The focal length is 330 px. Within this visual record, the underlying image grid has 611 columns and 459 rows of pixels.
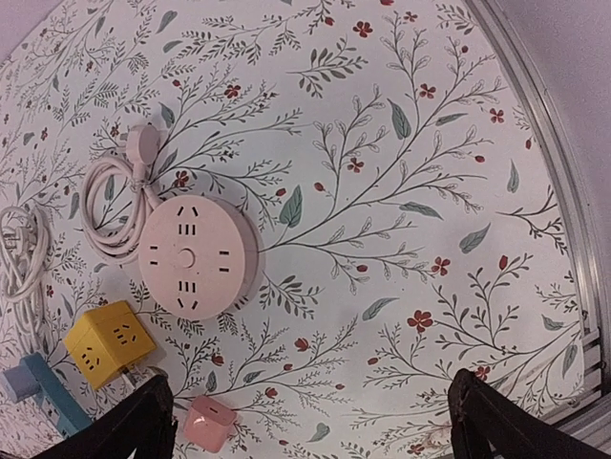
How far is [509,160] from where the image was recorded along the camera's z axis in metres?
0.226

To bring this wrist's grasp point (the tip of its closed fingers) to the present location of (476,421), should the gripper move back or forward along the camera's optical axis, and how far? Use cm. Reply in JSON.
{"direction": "back", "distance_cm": 2.0}

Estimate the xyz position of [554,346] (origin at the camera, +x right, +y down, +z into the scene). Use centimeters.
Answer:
(21.9, 10.5, 21.8)

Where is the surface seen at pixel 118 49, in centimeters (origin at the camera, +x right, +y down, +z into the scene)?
(-21.6, -20.4, 29.3)

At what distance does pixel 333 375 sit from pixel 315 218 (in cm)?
13.1

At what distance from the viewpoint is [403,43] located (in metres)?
0.240

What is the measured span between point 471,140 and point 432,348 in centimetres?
17.0

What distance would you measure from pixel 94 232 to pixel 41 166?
0.152 metres

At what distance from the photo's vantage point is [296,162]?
257mm

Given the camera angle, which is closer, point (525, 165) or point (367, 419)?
point (525, 165)

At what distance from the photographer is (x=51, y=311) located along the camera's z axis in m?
0.314

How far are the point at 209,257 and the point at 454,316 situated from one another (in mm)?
198

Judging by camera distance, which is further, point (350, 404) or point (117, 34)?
point (117, 34)

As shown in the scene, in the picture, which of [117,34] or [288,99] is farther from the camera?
[117,34]

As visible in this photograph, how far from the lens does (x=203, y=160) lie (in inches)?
10.69

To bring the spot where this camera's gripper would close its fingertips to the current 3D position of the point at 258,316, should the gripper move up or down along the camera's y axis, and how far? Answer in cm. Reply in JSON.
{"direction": "down", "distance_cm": 2.1}

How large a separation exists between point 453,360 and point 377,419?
84mm

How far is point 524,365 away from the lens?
22.3 centimetres

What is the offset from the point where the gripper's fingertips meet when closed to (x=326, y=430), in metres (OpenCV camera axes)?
(0.016, 0.130, 0.162)

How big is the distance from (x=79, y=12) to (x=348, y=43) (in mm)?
387

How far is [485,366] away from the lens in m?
0.230

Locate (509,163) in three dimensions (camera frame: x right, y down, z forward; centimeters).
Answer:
(16.4, -5.2, 22.7)

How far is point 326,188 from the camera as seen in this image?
25.3cm

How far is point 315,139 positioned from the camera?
254mm

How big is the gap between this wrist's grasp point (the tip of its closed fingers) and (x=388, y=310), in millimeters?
165
